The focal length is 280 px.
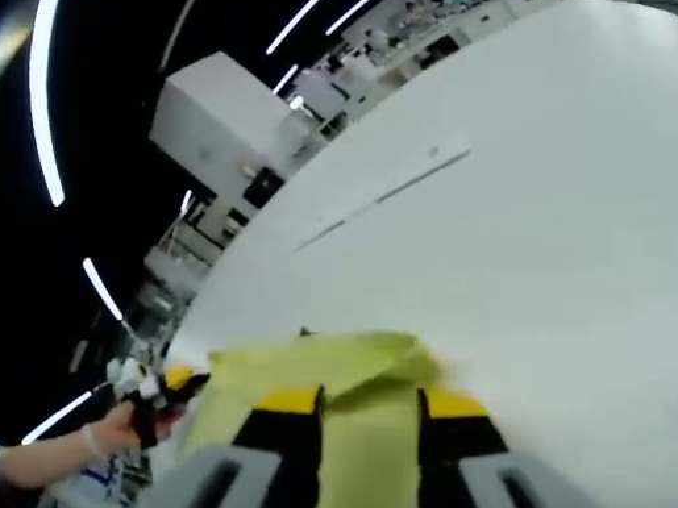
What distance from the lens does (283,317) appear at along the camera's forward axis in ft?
1.042

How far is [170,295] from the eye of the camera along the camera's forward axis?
5.208m

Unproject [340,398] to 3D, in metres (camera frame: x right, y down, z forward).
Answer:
(-0.001, 0.083, 0.143)

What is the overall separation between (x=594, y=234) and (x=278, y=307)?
0.340 m

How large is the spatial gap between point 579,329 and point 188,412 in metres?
0.583

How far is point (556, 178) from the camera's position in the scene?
5.08 inches

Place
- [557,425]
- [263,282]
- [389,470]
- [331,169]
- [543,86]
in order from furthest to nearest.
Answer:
1. [331,169]
2. [263,282]
3. [543,86]
4. [389,470]
5. [557,425]

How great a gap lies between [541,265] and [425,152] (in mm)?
226

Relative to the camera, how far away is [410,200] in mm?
258

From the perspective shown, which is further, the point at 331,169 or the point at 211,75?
the point at 211,75

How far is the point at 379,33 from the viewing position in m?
4.809

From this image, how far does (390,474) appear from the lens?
0.101 m

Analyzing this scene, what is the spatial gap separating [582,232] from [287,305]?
304 millimetres

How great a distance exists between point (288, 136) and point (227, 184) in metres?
1.021

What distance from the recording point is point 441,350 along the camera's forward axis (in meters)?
0.131

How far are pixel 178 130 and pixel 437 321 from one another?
3.467 meters

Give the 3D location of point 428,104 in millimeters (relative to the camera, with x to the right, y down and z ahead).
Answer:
(150, -263, 413)

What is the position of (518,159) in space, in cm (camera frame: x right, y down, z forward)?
(13.3, -7.3, 16.8)

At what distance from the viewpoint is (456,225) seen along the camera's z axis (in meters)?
0.183

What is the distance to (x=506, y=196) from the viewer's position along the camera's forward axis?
0.519ft

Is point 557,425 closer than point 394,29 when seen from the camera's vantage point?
Yes

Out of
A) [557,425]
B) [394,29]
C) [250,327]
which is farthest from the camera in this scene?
[394,29]

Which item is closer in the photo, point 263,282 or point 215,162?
point 263,282
